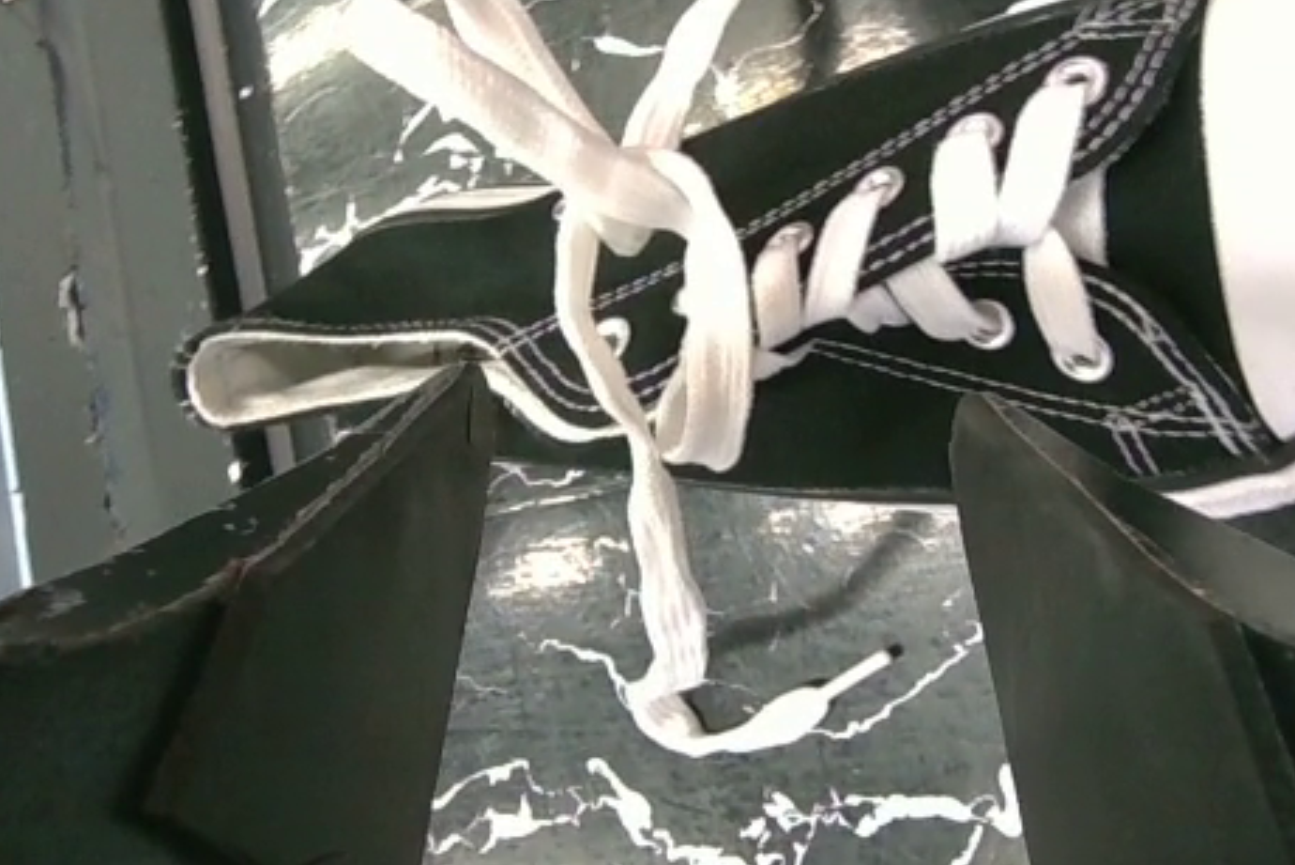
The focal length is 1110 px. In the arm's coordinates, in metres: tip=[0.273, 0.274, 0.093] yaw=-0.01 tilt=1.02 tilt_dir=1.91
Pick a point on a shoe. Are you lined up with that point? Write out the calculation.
Shoe: pixel (1254, 212)
Where the gripper would land if it went straight down: (748, 412)
Gap right in the image ~ 0.065 m
Gap up in the image ~ 0.027 m
Image right, in the arm's axes = (cos(yaw), sin(yaw)) = (cos(-0.01), sin(-0.01)) = (1.000, -0.010)
Image up, in the arm's axes = (-sin(yaw), cos(yaw)) = (0.010, 1.000)
Move = gap right * image right + gap up * image up = 0.065 * (1.000, -0.010) + 0.027 * (0.010, 1.000) = (0.065, 0.026) m
Target = tip + move = (0.273, 0.274) + (0.065, 0.026) = (0.338, 0.300) m
Length of the move = sqrt(0.065**2 + 0.026**2) = 0.070 m
Lined up (within 0.02 m)? 0.070 >= 0.02, so no
